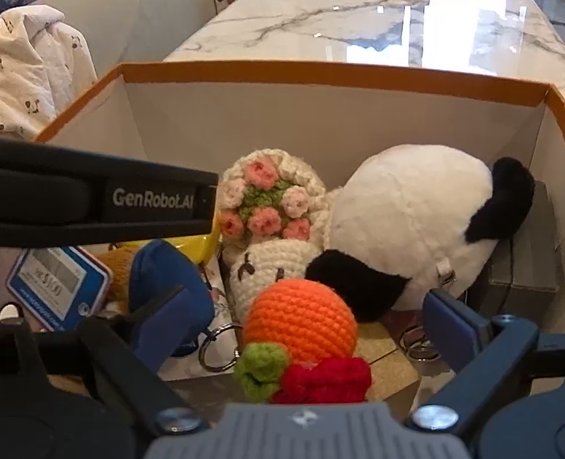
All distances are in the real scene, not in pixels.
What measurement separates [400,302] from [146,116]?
235 mm

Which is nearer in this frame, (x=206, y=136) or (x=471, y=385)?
(x=471, y=385)

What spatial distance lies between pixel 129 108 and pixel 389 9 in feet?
1.70

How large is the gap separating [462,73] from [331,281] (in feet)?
0.48

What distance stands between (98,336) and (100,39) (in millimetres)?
1060

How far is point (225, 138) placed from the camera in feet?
1.01

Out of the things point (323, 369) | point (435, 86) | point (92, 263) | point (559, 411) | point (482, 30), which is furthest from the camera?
point (482, 30)

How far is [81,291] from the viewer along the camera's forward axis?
0.535 ft

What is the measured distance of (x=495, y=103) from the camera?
22.9 cm

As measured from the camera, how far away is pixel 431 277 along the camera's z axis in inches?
6.66

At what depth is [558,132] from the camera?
0.20m

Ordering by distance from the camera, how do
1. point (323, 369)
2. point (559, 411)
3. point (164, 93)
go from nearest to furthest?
point (559, 411), point (323, 369), point (164, 93)

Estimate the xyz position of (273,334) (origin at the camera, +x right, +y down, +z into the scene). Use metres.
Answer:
(-0.003, 0.036, 0.148)

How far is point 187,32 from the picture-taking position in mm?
1273

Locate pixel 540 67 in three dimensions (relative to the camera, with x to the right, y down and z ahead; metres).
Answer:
(0.333, -0.204, 0.463)

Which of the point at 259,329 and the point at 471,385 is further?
the point at 259,329

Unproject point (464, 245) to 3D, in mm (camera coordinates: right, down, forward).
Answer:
(73, 7, 166)

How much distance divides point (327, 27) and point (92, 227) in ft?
2.00

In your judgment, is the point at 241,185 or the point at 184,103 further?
the point at 184,103

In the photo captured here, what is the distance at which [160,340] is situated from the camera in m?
0.12

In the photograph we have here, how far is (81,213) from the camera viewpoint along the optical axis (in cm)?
8.0

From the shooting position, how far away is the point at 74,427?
5.4cm
